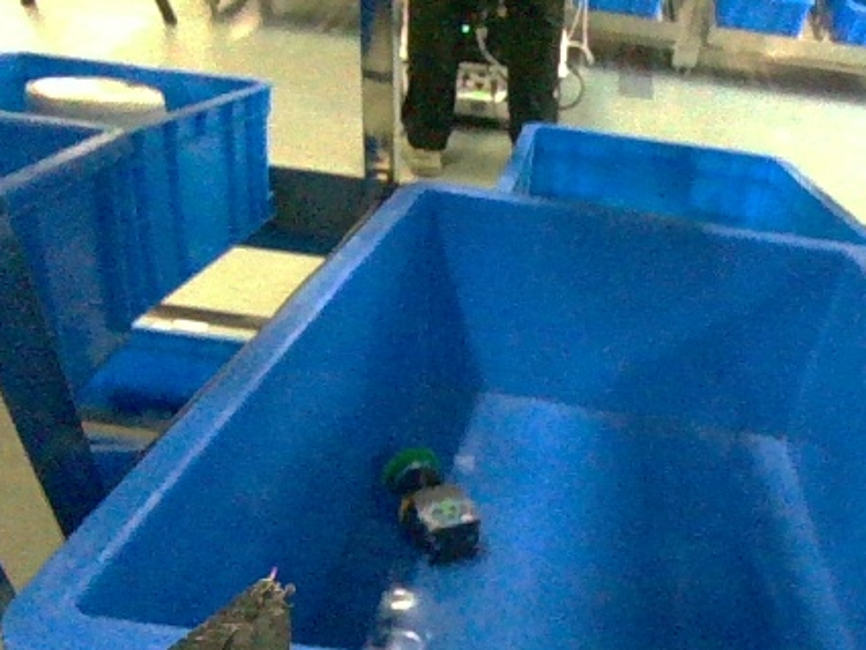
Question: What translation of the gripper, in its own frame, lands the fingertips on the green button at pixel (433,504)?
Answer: Left by 9.0 centimeters, down by 22.4 centimeters, forward by 33.4 centimeters.

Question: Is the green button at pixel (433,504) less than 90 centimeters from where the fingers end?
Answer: Yep.

